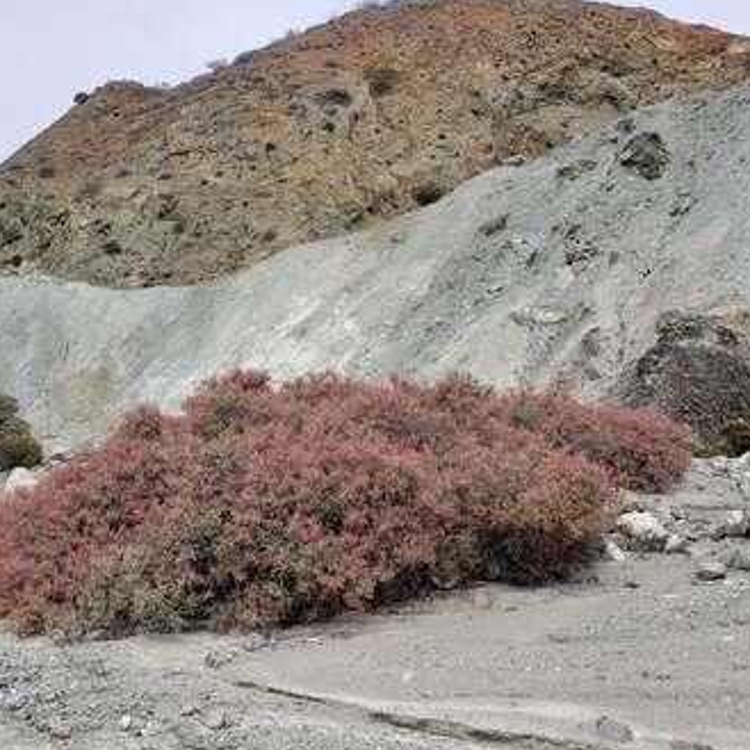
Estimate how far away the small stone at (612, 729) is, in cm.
570.7
